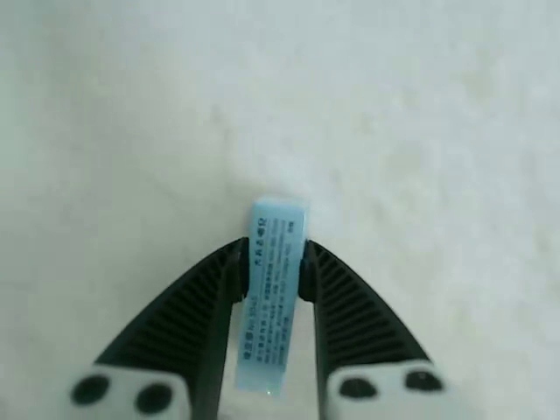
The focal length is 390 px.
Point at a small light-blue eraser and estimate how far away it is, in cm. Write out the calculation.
Location: (278, 229)
Opposite edges: (263, 391), (280, 201)
Apparent size = √((280 − 263)² + (391 − 201)²) = 191 px
Real size ≈ 6.8 cm
Depth = focal length × real size / apparent size = 390 × 6.8 / 191 = 13.9 cm
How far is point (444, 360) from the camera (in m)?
0.151
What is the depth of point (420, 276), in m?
0.147
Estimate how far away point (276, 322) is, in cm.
13.6
